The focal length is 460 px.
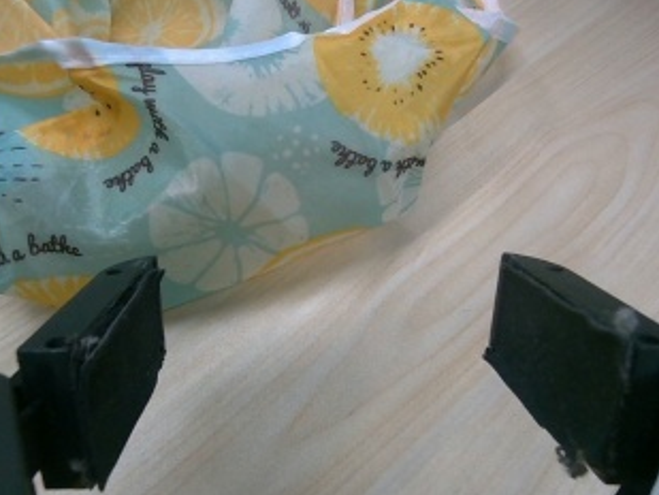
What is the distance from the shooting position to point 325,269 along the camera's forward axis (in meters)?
0.147

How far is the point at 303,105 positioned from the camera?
120mm

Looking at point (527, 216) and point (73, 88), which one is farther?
point (527, 216)

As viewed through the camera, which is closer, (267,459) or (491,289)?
(267,459)

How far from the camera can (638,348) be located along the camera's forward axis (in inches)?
2.58

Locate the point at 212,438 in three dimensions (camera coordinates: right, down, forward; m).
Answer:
(-0.031, 0.050, 0.118)

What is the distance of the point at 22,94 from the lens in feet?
0.380

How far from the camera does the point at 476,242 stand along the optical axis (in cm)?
15.9

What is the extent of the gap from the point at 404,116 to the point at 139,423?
0.351 feet

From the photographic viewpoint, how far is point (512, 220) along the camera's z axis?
0.166m

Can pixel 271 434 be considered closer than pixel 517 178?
Yes

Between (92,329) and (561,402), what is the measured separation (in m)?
0.074

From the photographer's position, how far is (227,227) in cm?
11.9

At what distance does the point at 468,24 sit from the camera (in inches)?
5.31

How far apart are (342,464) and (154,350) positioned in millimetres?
62

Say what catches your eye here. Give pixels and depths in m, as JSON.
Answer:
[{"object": "bag", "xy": [212, 152], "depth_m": 0.112}]

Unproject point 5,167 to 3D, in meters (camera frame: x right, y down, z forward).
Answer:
(-0.078, -0.019, 0.105)

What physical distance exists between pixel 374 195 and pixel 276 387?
6.0 cm
